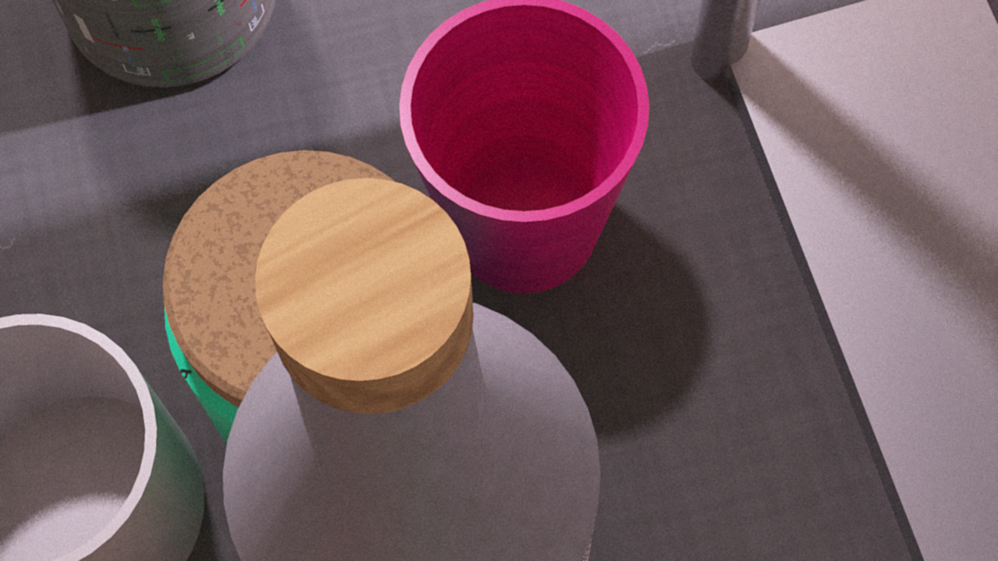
(1) Tell me if the surface at [123, 77] is nearer to the camera than 40 cm.
Solution: No
(2) Pick the farther one: the cup located at [525, 134] or the surface at [371, 369].
Solution: It's the cup located at [525, 134].
(3) I'm trying to tell which is farther from the camera, the bottle located at [400, 401] or the surface at [558, 151].
Solution: It's the surface at [558, 151].
(4) Depth reading at the surface at [834, 72]? Use cm.
Solution: 57.2 cm, roughly.
(5) The surface at [565, 161] is less than 100 cm from camera, true?
Solution: Yes
